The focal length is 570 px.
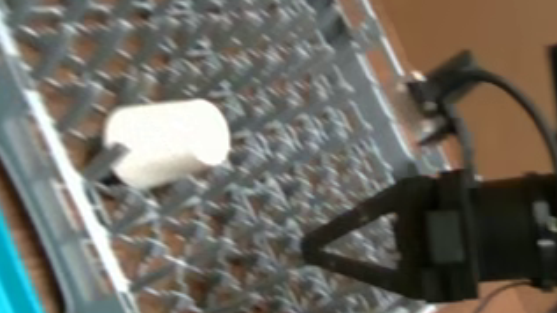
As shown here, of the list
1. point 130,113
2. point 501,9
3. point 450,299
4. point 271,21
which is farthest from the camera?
point 501,9

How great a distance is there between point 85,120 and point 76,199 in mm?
162

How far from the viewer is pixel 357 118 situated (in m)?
0.789

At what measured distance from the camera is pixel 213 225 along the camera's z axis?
1.926 feet

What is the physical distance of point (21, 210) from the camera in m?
0.488

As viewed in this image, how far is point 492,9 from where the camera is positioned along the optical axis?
0.883 metres

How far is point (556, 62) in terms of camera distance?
0.286m

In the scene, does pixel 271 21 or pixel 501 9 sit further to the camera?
pixel 501 9

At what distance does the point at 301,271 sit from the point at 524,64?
0.509m

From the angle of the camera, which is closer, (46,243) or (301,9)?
(46,243)

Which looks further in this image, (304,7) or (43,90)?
(304,7)

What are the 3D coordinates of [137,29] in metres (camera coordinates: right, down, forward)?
(-0.147, -0.133, 0.622)

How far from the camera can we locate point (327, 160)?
0.712m

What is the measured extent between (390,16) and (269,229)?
0.541 m

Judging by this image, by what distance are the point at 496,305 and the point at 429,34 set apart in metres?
0.454

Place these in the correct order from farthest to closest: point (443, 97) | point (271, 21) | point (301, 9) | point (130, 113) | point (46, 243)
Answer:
point (301, 9) → point (271, 21) → point (130, 113) → point (46, 243) → point (443, 97)

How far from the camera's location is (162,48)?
628 millimetres

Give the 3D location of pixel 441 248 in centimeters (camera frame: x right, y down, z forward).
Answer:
(8.4, 4.7, 28.6)

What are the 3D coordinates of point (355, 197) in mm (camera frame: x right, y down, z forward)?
(99, 53, 720)

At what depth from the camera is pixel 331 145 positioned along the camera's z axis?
0.724m

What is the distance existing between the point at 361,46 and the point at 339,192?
8.40 inches

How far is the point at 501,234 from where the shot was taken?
29.1cm

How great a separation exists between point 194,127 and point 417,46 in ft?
2.009
